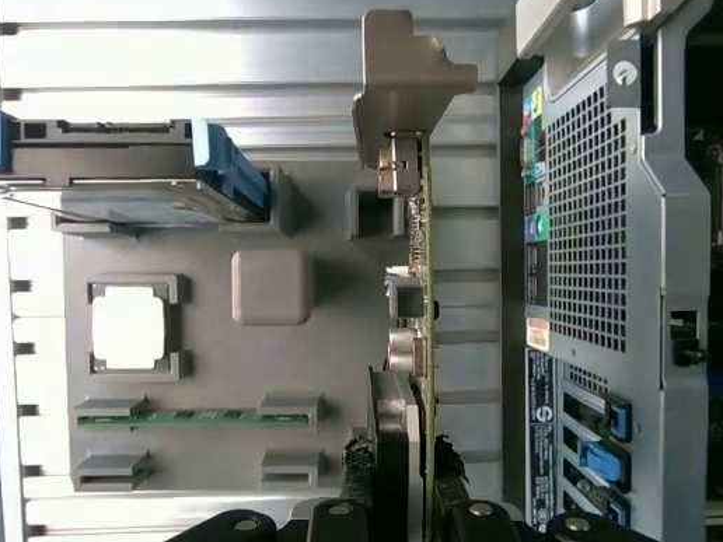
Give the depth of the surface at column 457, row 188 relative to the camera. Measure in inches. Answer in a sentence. The depth of the surface at column 457, row 188 is 14.0 in.
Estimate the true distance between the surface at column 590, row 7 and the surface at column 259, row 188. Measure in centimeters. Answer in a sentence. A string stretched from the surface at column 590, row 7 to the surface at column 259, row 188 would measure 17.5 cm.
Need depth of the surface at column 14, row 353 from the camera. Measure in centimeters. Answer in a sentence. Relative to the camera, the surface at column 14, row 353 sits at a depth of 35.3 cm.
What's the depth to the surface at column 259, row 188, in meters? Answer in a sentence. Along the camera's viewing axis, the surface at column 259, row 188 is 0.294 m out.
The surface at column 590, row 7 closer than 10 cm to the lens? No
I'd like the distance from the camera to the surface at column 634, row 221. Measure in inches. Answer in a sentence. In camera coordinates, the surface at column 634, row 221 has a depth of 8.1 in.
